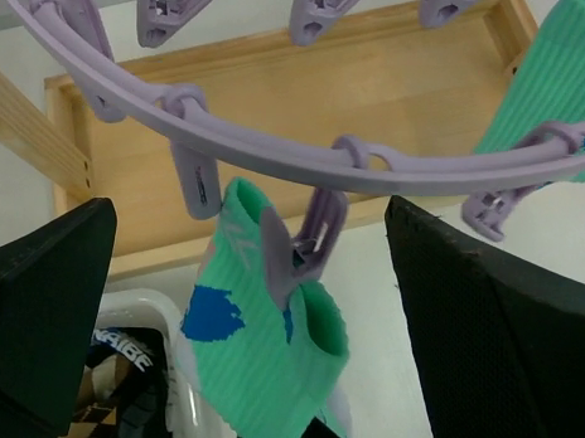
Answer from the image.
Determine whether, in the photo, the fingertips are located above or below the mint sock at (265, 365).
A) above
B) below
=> A
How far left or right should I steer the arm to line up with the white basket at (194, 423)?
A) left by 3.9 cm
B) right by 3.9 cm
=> A
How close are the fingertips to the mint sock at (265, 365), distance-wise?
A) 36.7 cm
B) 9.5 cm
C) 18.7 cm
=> B
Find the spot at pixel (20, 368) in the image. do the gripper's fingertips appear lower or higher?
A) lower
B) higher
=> B
